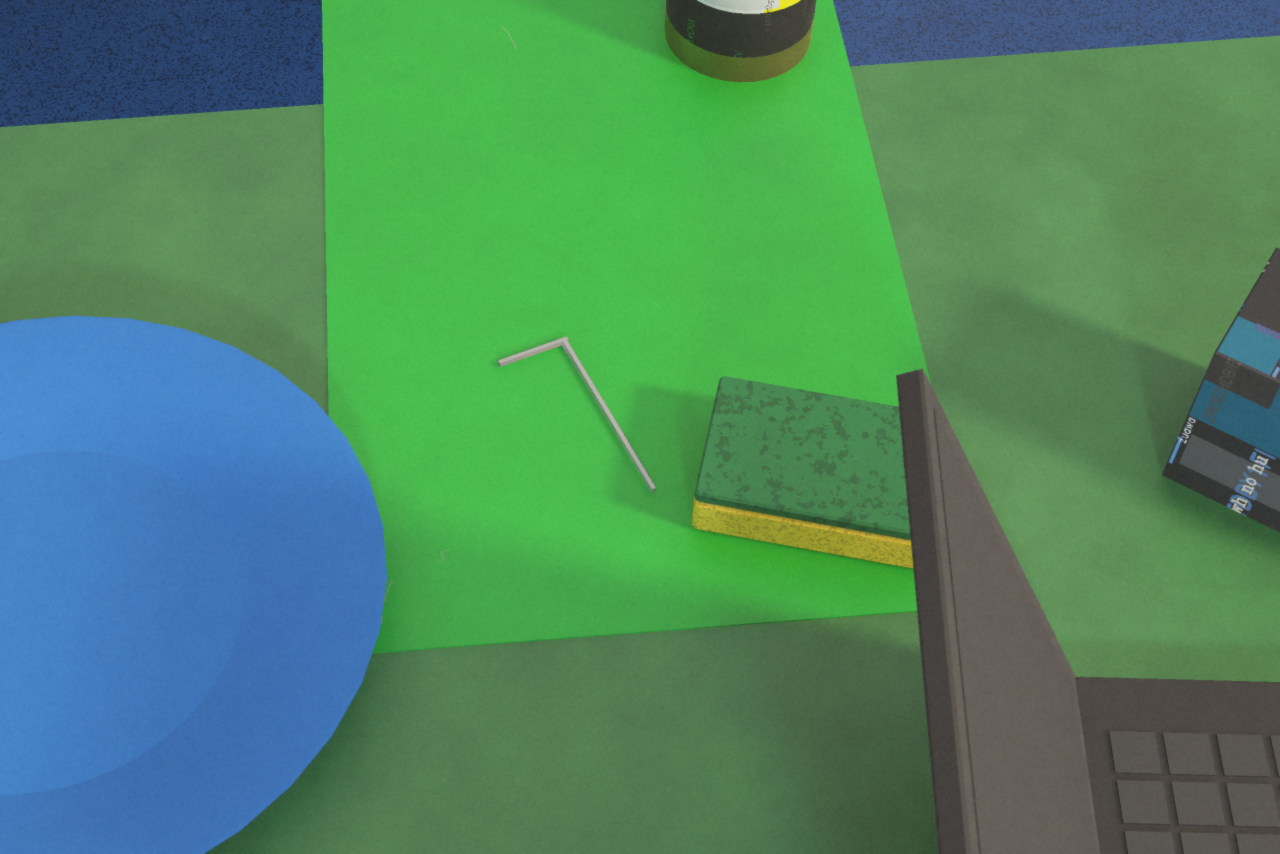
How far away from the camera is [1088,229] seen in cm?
84.0

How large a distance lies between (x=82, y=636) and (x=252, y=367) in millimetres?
124

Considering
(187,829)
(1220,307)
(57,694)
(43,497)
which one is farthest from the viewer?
(1220,307)

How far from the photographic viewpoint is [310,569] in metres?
0.70

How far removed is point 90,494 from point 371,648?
138 mm

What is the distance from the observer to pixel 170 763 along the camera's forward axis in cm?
66.1

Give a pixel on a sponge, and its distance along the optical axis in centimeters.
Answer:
(805,472), 72.3 centimeters

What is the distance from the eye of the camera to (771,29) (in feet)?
2.84

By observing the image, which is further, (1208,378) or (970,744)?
(1208,378)

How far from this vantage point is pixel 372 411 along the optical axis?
76.4 centimetres

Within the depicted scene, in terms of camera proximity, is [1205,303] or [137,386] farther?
[1205,303]

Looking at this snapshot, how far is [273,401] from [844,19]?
1260 mm

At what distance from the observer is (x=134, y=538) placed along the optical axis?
28.35 inches

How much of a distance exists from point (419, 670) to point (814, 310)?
23.2 centimetres

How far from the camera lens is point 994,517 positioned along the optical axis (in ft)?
2.00

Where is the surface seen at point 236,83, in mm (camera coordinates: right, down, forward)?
(-379, -323, 1806)

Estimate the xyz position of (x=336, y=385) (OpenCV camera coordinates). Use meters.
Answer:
(-0.122, -0.017, 0.772)

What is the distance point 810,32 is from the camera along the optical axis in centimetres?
89.4
